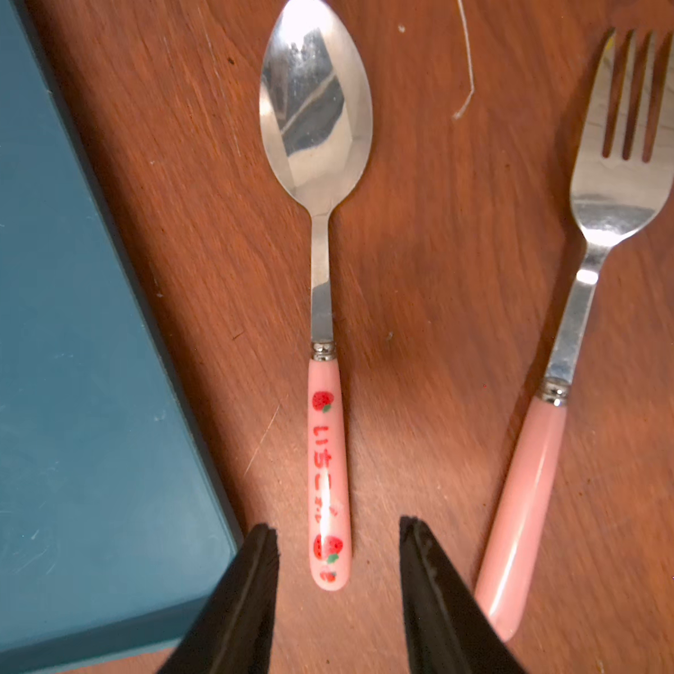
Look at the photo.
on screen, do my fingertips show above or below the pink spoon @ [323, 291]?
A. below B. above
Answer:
A
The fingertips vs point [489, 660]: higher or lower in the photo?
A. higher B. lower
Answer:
A
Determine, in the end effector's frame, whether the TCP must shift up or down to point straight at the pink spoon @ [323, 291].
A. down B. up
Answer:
B
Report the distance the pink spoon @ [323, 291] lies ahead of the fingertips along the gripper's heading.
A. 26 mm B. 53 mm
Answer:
B
